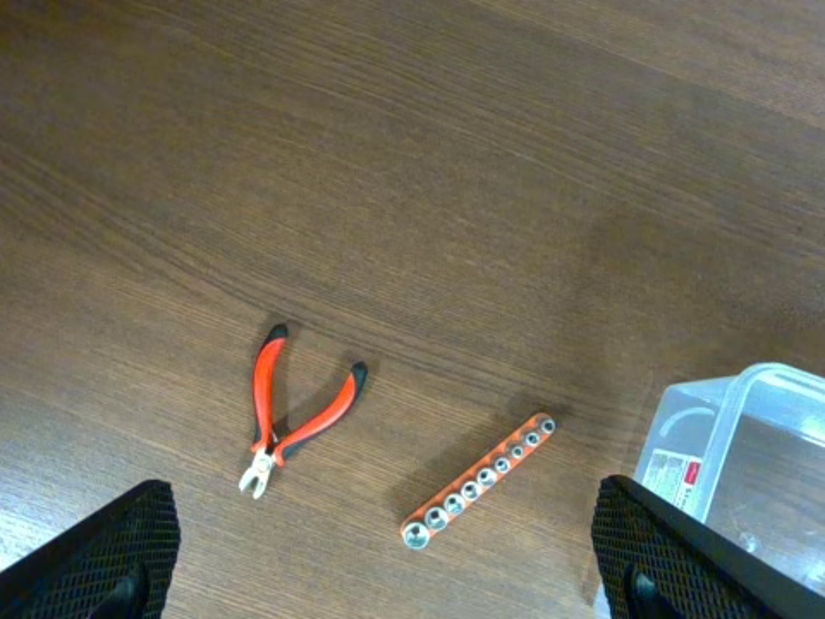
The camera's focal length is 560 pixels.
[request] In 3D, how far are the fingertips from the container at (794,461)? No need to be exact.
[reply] around 0.39 m
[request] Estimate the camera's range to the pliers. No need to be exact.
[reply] around 0.36 m
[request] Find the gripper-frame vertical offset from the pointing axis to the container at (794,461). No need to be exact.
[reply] 0.18 m down
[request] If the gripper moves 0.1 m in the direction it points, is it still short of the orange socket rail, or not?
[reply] yes
